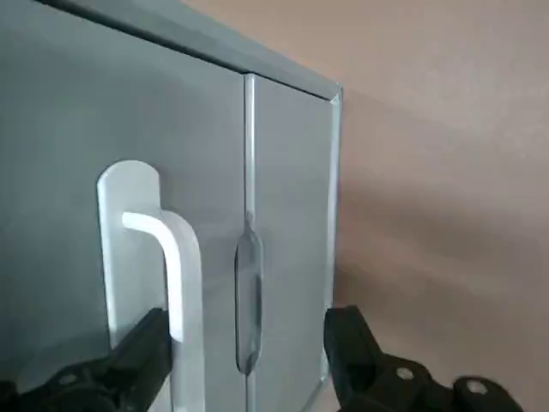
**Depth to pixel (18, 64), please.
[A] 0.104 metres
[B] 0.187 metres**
A

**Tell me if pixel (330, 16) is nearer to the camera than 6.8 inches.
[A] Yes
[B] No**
B

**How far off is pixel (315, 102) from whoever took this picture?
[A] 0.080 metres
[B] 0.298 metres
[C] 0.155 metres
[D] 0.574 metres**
B

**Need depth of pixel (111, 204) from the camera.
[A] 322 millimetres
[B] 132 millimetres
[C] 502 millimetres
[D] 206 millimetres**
B

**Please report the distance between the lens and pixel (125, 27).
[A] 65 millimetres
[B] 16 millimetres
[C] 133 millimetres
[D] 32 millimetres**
C

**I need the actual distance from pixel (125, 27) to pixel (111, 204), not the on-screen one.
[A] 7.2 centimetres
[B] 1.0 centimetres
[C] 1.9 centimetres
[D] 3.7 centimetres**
A

